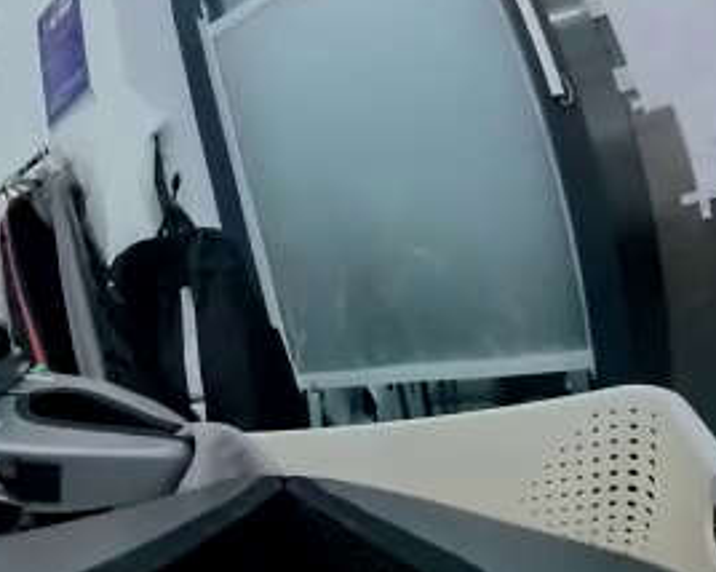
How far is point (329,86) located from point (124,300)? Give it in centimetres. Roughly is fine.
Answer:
81
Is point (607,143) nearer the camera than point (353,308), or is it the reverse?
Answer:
point (607,143)
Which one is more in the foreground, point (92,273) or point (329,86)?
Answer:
point (92,273)
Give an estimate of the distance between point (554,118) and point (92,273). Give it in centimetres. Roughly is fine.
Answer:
104
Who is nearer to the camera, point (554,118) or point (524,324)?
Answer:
point (554,118)
